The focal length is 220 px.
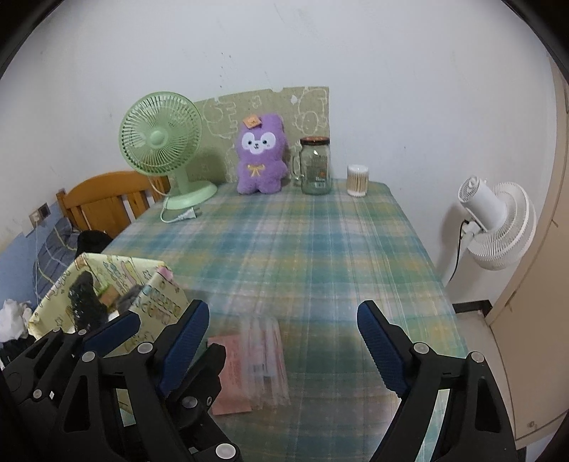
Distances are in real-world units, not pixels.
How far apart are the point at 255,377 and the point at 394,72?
2.399ft

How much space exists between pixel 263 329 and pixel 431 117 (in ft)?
2.292

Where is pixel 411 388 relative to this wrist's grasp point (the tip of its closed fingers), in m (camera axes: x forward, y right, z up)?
(-0.080, 0.040, -0.010)

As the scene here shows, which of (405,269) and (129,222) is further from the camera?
(129,222)

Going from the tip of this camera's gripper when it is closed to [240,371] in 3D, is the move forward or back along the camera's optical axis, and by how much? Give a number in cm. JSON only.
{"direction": "forward", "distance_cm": 6.6}

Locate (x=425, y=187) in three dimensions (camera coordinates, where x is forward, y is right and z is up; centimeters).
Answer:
(58.5, 46.5, 18.7)

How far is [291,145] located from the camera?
59.0 centimetres

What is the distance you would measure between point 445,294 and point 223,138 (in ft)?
2.214

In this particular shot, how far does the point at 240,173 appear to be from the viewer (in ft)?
1.820

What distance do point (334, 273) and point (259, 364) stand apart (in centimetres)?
17.3

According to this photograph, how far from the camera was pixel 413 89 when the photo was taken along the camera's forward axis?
0.420m

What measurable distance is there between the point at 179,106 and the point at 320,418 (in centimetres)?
60.2

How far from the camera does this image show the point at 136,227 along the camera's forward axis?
0.498m

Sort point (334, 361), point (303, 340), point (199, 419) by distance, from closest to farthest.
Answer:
point (199, 419), point (334, 361), point (303, 340)

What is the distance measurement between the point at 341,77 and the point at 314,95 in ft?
0.312

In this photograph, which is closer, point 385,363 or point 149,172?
point 385,363

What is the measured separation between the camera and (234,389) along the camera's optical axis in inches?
7.09

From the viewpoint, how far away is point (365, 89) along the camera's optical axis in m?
0.456

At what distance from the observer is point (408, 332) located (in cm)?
21.7

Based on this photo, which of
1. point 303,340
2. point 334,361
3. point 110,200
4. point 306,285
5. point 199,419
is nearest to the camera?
point 199,419

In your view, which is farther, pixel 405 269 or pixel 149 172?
pixel 149 172

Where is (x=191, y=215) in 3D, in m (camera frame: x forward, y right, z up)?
(0.496, -0.220, 0.071)

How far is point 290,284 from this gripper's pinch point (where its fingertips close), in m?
0.176

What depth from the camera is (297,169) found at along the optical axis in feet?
2.021

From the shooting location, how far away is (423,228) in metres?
0.670

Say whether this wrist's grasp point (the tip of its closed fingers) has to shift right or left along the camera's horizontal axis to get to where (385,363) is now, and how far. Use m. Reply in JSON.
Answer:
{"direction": "right", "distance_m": 0.042}

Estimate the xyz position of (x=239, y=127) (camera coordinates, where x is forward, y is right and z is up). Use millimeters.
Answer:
(574, -129, 348)
